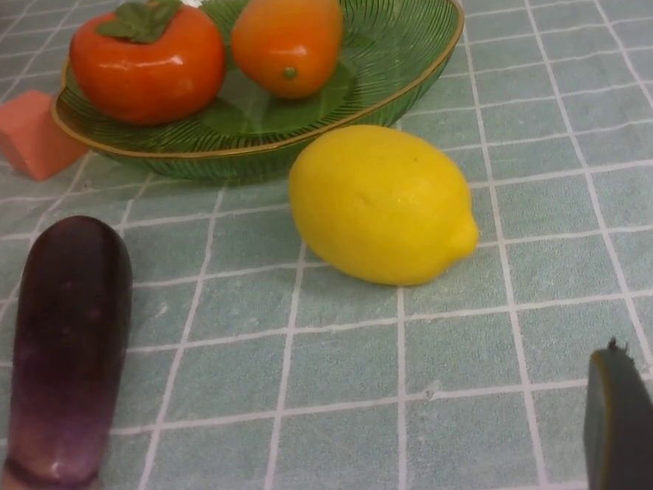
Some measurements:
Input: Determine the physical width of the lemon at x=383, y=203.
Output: Something like 7.6 centimeters.
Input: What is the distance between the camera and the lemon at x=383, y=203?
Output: Around 26.1 centimeters.
